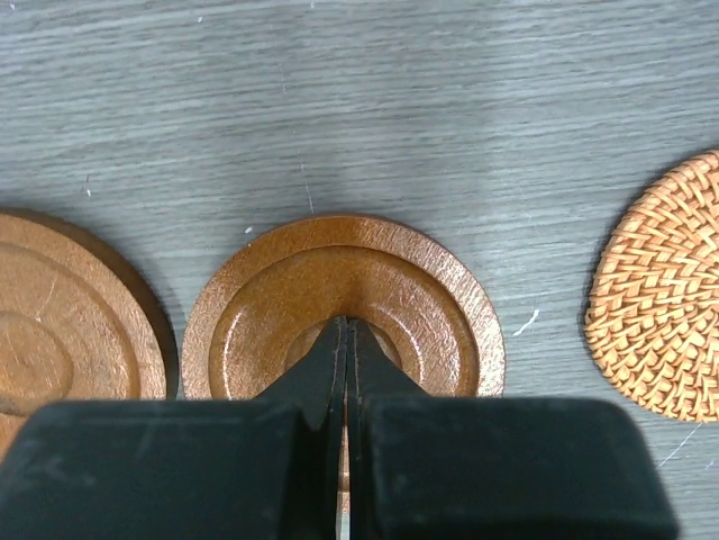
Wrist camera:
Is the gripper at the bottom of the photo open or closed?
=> The gripper appears to be closed, as its two fingers meet at their tips.
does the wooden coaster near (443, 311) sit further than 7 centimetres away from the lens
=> Yes.
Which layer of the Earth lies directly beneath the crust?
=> The mantle
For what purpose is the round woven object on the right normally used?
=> It is normally used to protect a table surface from items placed upon it, such as drinks or hot dishes.
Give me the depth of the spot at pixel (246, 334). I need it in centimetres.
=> 15
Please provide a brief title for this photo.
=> Gripper Above Round Coasters
